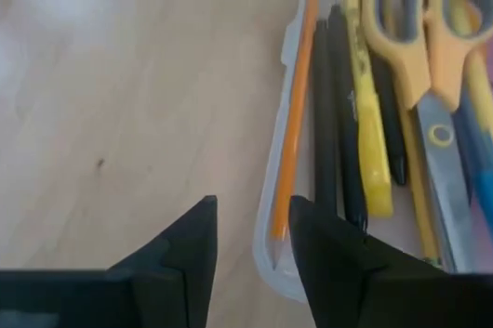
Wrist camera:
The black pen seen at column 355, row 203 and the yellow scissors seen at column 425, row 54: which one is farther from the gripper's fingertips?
the yellow scissors

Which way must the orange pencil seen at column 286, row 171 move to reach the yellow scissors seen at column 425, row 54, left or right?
right

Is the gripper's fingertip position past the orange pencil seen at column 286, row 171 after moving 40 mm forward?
yes

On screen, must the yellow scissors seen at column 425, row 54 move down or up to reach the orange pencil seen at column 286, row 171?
down

